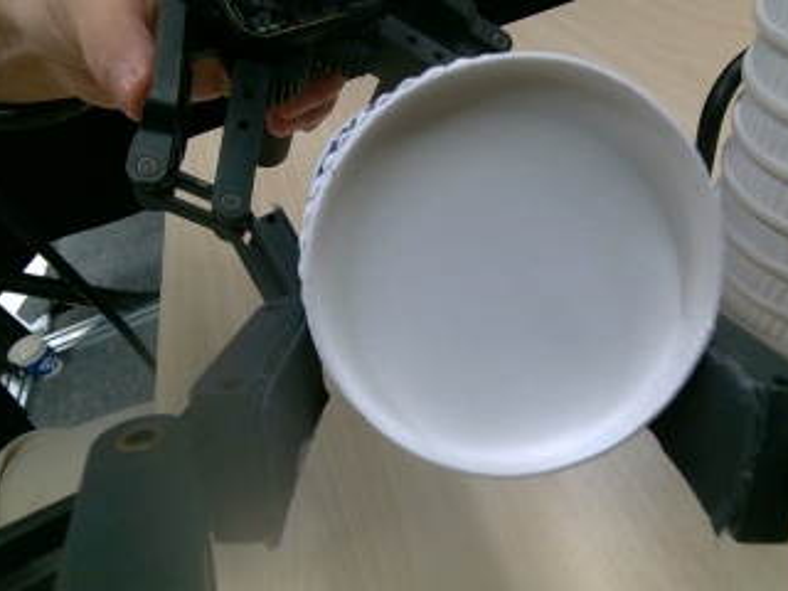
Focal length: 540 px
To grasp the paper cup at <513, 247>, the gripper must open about 2.3 in.
